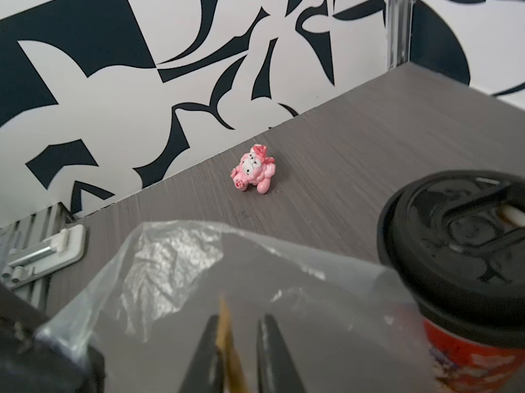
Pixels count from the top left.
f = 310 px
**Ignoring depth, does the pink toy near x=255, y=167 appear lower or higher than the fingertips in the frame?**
Higher.

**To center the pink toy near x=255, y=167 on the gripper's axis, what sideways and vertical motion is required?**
Right: 9 millimeters, then down: 135 millimeters.

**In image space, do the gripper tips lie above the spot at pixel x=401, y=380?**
Yes.

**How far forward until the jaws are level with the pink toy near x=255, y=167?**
About 331 millimeters.

